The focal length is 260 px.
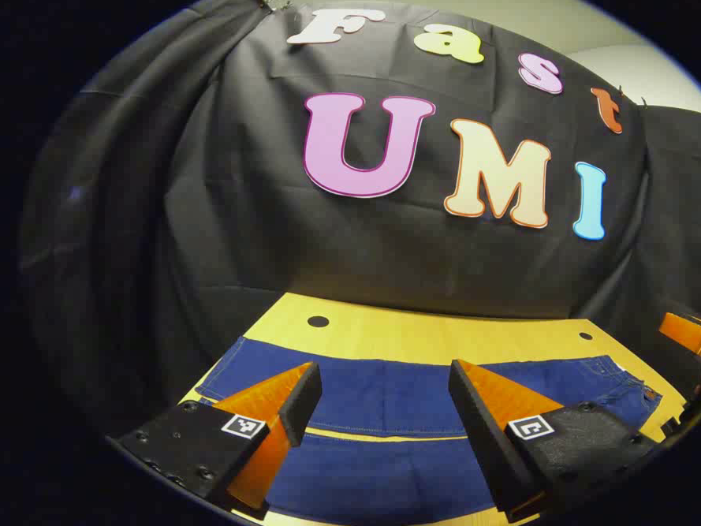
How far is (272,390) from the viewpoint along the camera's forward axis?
9.5 cm

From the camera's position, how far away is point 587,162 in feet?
1.39

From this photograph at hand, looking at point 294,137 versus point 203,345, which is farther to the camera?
point 203,345

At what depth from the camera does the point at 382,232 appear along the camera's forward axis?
0.58 m

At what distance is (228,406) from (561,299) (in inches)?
31.90

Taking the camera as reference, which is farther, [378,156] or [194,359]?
[194,359]

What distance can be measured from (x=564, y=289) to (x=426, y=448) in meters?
0.65

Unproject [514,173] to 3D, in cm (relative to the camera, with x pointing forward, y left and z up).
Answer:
(48.5, -39.3, 25.2)

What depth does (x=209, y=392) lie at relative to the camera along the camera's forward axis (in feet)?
0.84

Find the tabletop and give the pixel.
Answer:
[436,334]

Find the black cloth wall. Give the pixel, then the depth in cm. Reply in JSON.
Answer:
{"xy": [389, 255], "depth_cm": 59.3}

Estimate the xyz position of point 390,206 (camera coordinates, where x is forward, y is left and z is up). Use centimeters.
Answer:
(55.8, -9.0, 14.8)

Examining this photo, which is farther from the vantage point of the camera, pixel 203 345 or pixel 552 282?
pixel 203 345

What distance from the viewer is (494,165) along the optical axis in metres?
0.49

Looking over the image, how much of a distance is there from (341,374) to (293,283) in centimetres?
35.3

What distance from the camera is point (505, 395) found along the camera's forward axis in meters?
0.08

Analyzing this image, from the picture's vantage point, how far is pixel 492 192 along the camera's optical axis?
0.51 m

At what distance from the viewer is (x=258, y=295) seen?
668 millimetres

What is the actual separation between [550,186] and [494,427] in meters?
0.70
